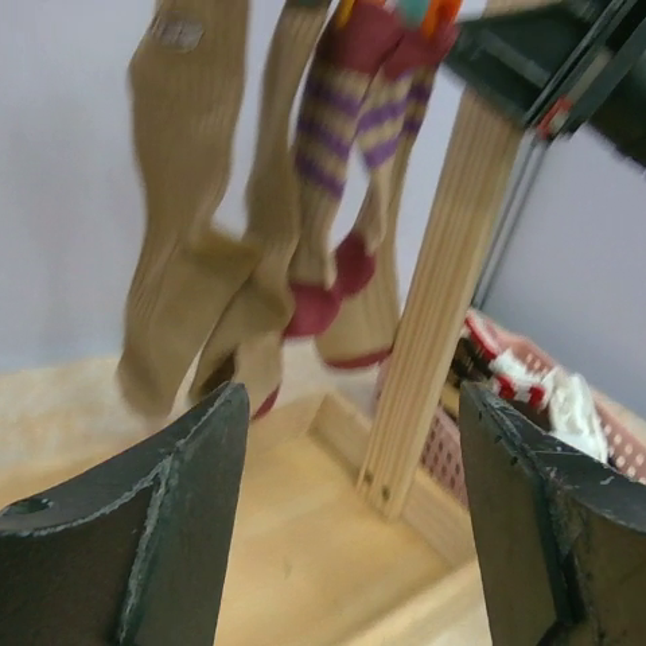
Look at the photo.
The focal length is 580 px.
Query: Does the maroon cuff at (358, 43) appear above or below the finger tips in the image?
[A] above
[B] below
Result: A
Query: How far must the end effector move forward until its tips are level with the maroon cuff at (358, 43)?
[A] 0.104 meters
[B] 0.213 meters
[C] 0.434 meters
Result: B
